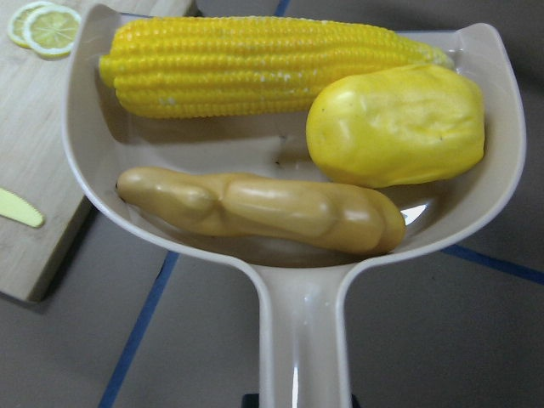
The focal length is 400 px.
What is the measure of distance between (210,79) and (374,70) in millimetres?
80

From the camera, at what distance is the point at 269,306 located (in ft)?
0.43

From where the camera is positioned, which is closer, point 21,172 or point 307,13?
point 21,172

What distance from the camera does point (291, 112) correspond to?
216 mm

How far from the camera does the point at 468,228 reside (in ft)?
0.51

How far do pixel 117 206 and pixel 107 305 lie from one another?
0.18m

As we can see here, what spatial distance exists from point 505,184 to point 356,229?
0.07m

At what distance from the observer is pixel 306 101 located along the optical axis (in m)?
0.20

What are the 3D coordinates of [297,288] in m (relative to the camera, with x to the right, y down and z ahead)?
(0.008, 0.028, 0.136)

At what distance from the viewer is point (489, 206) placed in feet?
0.54

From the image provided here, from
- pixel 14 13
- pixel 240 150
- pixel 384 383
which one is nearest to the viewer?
pixel 240 150

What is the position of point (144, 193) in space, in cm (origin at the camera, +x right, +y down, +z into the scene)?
(-5.6, -0.6, 17.3)

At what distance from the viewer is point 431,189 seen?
0.668ft

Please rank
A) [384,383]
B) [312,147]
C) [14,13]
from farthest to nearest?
[14,13], [384,383], [312,147]

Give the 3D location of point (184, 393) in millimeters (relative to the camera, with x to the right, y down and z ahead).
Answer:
(-64, 137, 290)

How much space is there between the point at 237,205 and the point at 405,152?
78 mm

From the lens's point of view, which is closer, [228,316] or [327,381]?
[327,381]

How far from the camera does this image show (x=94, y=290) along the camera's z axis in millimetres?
320

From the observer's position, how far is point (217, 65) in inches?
7.34

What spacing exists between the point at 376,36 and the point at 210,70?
85mm

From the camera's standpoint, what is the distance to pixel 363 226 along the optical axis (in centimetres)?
16.4

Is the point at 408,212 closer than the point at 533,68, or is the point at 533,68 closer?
the point at 408,212

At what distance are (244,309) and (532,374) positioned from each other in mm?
214
